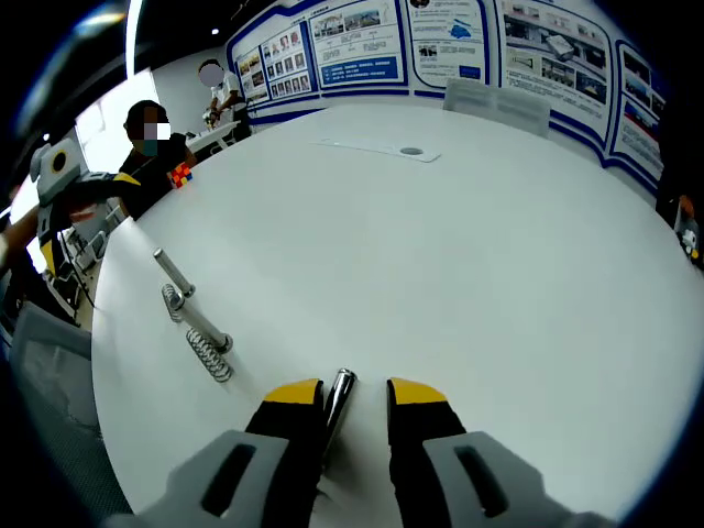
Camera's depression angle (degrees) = 45
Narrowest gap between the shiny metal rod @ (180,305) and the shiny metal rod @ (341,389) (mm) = 84
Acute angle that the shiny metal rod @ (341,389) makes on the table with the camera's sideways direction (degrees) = 70
